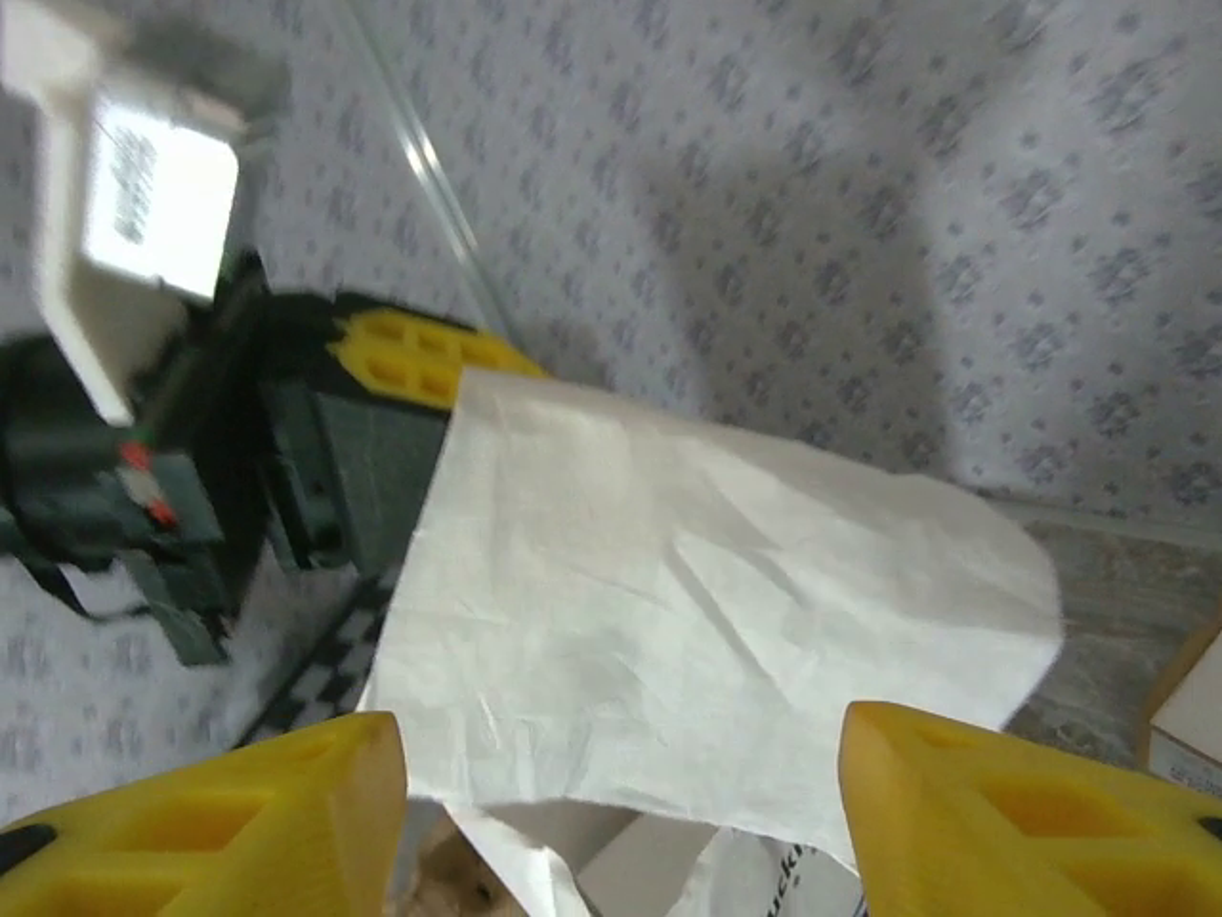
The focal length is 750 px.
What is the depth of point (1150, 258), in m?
0.538
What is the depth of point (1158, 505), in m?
0.656
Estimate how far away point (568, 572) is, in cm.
18.5
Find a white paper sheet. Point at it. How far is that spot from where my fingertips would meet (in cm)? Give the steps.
Where the fingertips would meet: pixel (622, 741), depth ≈ 9.3 cm
White paper sheet: pixel (646, 606), depth ≈ 19.0 cm
Forward = object depth - fingertip depth = 19.0 - 9.3 = 9.7 cm
Right of the fingertips ≈ 0.7 cm
Down from the fingertips ≈ 0.2 cm
Distance = sqrt(forward^2 + right^2 + down^2) = sqrt(9.7^2 + 0.7^2 + 0.2^2) = 9.7 cm
